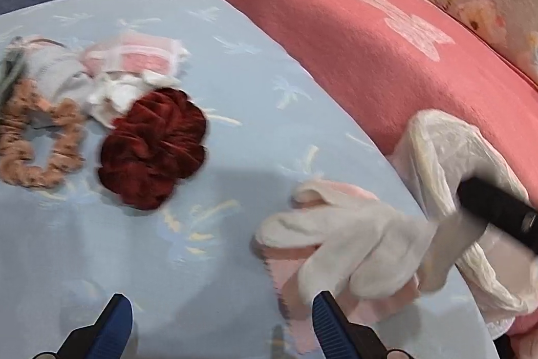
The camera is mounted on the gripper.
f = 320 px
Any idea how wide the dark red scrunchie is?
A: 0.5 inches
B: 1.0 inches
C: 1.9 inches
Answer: C
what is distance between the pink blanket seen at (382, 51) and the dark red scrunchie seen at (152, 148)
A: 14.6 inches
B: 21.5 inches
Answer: A
